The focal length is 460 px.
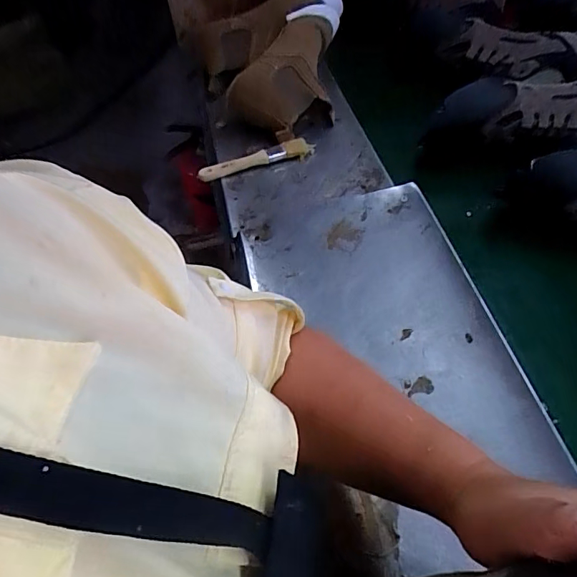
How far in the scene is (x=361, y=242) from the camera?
0.553 metres

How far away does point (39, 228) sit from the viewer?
0.644 ft

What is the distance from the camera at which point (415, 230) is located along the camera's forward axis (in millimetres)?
538

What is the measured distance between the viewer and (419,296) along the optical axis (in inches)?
19.37

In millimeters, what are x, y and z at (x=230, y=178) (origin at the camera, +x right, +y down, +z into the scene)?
(-87, -163, 681)

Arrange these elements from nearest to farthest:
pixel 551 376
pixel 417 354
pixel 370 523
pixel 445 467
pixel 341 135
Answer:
pixel 445 467, pixel 370 523, pixel 417 354, pixel 551 376, pixel 341 135

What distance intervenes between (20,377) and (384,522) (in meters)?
0.304

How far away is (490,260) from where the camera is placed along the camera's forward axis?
645mm

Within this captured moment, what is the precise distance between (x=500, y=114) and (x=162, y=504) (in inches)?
27.01

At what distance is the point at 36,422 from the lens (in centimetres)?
17.6

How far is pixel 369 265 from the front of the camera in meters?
0.529

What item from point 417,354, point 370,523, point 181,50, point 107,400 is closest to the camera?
point 107,400

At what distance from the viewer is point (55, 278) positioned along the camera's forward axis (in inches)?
7.55

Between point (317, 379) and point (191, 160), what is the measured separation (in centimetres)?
93.1

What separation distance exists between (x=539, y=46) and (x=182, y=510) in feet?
3.073

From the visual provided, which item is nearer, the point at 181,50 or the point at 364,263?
the point at 364,263

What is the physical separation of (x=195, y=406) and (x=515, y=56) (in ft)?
2.806

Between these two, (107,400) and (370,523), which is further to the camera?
(370,523)

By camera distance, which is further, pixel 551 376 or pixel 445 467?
pixel 551 376

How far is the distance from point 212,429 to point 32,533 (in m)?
0.091

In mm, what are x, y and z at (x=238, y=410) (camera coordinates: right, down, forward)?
(-27, 66, 246)

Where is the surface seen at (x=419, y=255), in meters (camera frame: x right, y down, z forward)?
(0.149, -0.037, 0.518)

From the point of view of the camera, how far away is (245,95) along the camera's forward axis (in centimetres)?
74.6
